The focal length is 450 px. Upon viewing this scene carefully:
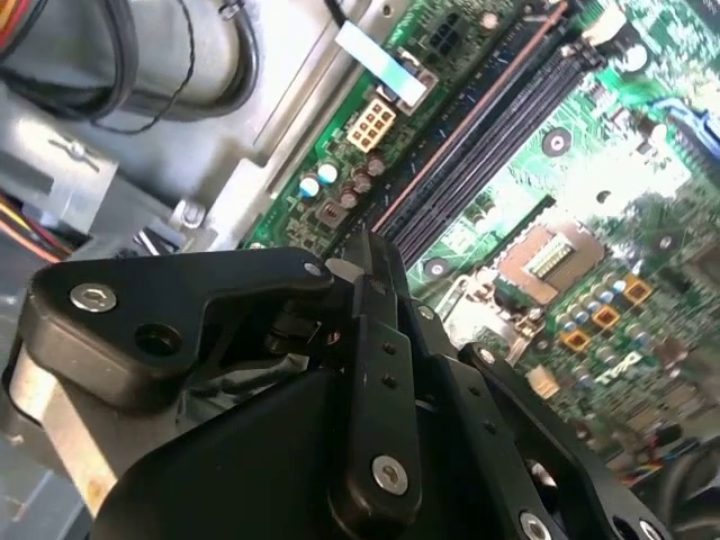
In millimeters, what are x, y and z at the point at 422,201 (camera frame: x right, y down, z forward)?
(27, -29, 191)

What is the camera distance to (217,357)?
96mm

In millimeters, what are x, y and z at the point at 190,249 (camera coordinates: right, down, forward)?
(-72, -9, 190)

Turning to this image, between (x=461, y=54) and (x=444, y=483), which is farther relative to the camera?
(x=461, y=54)

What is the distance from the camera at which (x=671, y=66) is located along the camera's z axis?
6.61 inches

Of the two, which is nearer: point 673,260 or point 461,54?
point 461,54

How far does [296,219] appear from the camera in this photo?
201mm

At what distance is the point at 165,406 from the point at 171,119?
152 mm

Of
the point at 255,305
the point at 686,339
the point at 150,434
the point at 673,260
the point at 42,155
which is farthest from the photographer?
the point at 686,339

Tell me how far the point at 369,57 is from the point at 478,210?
0.269 feet

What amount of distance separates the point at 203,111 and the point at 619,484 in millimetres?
185

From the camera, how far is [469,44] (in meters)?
0.16

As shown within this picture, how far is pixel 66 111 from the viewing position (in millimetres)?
142

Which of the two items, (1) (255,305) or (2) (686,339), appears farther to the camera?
(2) (686,339)

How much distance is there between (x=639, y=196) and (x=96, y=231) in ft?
0.73

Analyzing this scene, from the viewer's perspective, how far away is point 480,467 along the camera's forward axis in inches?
2.79

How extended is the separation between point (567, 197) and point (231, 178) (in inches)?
5.83

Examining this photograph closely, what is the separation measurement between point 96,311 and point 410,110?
0.447 feet

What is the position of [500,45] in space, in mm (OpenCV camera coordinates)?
(50, -79, 156)

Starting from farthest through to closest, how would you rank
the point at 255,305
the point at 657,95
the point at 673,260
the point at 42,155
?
the point at 673,260 → the point at 657,95 → the point at 42,155 → the point at 255,305

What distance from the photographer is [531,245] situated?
0.669 ft

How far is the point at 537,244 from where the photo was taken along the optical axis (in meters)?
0.20

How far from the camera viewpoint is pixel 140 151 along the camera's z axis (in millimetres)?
199
